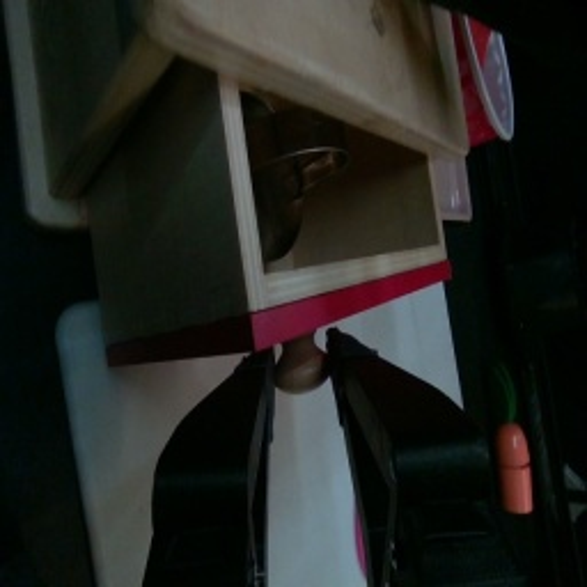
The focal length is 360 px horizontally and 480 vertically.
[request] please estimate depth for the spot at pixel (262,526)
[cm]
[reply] About 10.3 centimetres
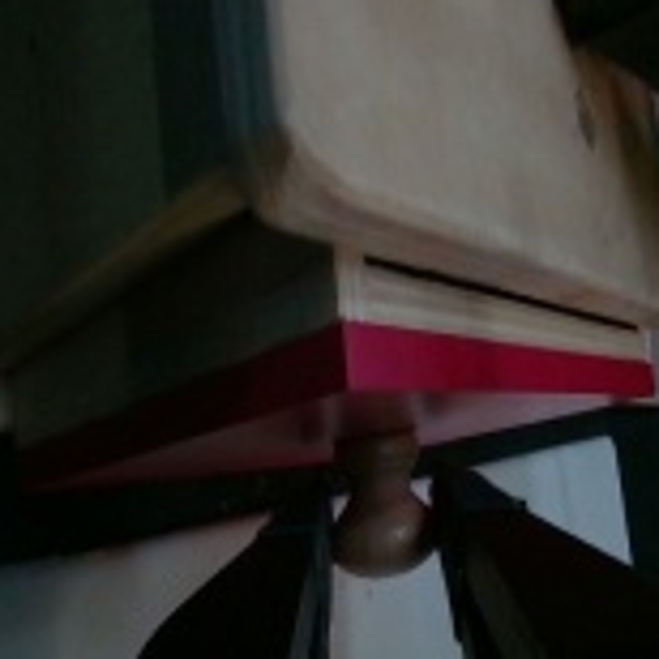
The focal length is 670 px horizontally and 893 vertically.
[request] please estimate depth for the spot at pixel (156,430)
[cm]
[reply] About 10.4 centimetres
